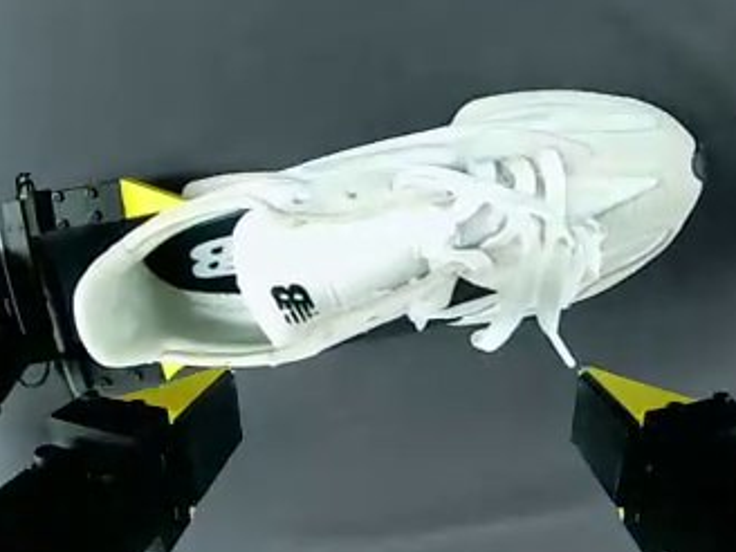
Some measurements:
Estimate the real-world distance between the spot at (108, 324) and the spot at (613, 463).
Approximately 7 in.
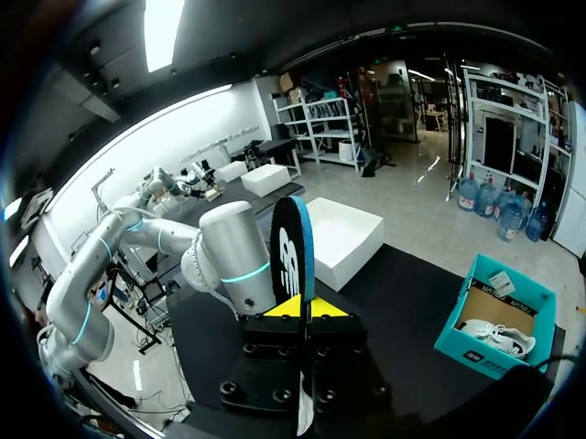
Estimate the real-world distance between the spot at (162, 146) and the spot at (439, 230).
Approximately 201 in.
